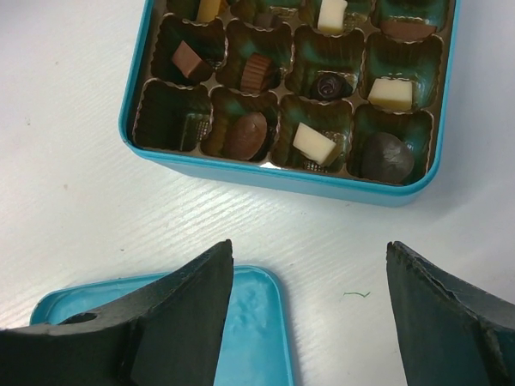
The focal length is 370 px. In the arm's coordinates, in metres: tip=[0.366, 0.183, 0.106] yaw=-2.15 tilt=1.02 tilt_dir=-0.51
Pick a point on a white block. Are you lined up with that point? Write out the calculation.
White block: at (390, 93)
Going straight down, the gripper lands at: (328, 251)
Error right in the picture ≈ 0.041 m
Error up in the picture ≈ 0.094 m
Picture right, in the arm's axes = (cos(yaw), sin(yaw)) = (cos(-2.15), sin(-2.15)) = (-0.547, -0.837)
Picture up, in the arm's axes = (-sin(yaw), cos(yaw)) = (0.837, -0.547)
Move = error right × picture right + error up × picture up = 0.041 × (-0.547, -0.837) + 0.094 × (0.837, -0.547) = (0.056, -0.086) m
Goal = tip + move = (0.366, 0.183) + (0.056, -0.086) = (0.422, 0.097) m
Distance to move = √(0.056² + (-0.086)²) = 0.103 m
Lined up (within 0.02 m)? 0.103 ≥ 0.02, so no
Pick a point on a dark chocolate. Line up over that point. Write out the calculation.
Dark chocolate: at (388, 162)
Going straight down, the gripper lands at: (328, 251)
Error right in the picture ≈ 0.039 m
Error up in the picture ≈ 0.053 m
Picture right, in the arm's axes = (cos(yaw), sin(yaw)) = (cos(-2.15), sin(-2.15)) = (-0.547, -0.837)
Picture up, in the arm's axes = (-sin(yaw), cos(yaw)) = (0.837, -0.547)
Move = error right × picture right + error up × picture up = 0.039 × (-0.547, -0.837) + 0.053 × (0.837, -0.547) = (0.023, -0.062) m
Goal = tip + move = (0.366, 0.183) + (0.023, -0.062) = (0.389, 0.121) m
Distance to move = √(0.023² + (-0.062)²) = 0.066 m
Lined up before moving (within 0.02 m)? 0.066 ≥ 0.02, so no
